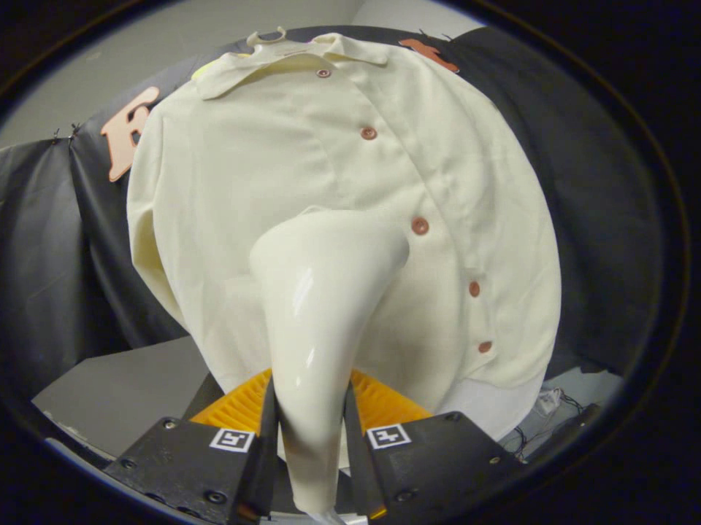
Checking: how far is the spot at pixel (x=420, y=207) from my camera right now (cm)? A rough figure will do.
19 cm
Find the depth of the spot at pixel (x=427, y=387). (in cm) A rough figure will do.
19 cm
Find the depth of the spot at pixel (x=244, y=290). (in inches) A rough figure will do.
7 in
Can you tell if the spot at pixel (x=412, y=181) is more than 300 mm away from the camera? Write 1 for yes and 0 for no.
0
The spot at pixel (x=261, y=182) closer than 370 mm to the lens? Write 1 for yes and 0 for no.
1
